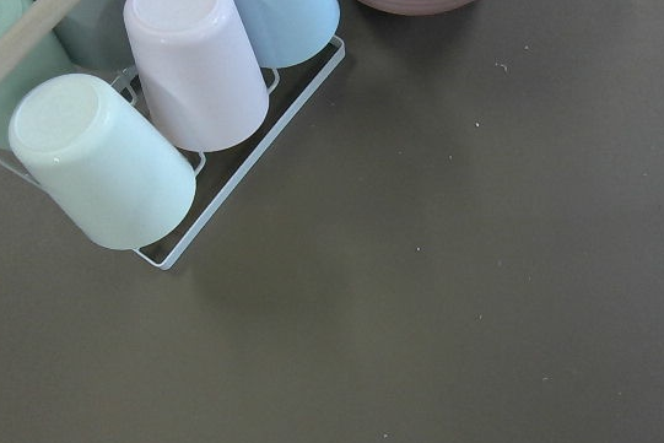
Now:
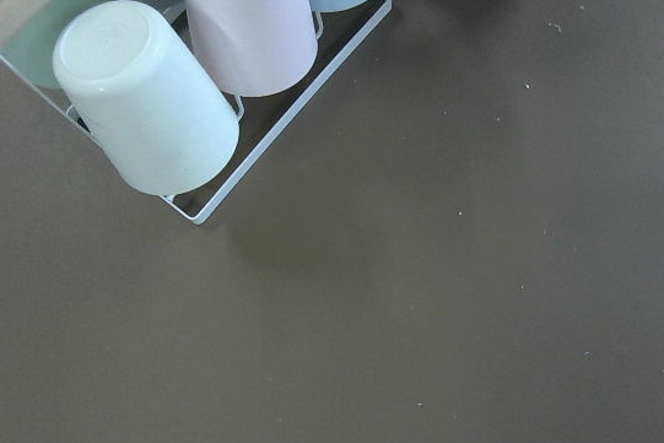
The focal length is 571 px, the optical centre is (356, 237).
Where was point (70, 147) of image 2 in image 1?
[40, 201]
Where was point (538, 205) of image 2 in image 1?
[491, 238]
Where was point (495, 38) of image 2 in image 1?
[445, 79]
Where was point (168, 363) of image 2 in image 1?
[139, 409]
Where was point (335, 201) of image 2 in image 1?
[297, 243]
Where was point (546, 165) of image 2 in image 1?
[498, 199]
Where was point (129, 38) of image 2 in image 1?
[80, 110]
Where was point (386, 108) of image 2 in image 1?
[343, 151]
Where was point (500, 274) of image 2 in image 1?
[457, 307]
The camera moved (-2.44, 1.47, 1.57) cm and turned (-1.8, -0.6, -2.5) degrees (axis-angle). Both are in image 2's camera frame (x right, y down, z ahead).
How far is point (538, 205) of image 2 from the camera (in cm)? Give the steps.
In image 1: (491, 238)
Lens distortion: small
Corrected for the turn = (491, 238) rotated by (1.8, 0.6, 2.5) degrees = (498, 226)
Parallax in x = 498 − 538 = -40 px
Pixels from centre = 498 − 356 = 142 px
Depth = (focal length × move right − pixels from centre × move ahead) / parallax = (571 × (-2.44) − 142 × 1.57) / (-40) = (-1393.24 − 222.94) / (-40) = -1616.18 / (-40) = 40.4 cm
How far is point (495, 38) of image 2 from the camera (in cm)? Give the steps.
In image 1: (445, 79)
Lens distortion: small
Corrected for the turn = (445, 79) rotated by (1.8, 0.6, 2.5) degrees = (459, 63)
Parallax in x = 459 − 495 = -36 px
Pixels from centre = 459 − 356 = 103 px
Depth = (focal length × move right − pixels from centre × move ahead) / parallax = (571 × (-2.44) − 103 × 1.57) / (-36) = (-1393.24 − 161.71) / (-36) = -1554.95 / (-36) = 43.2 cm
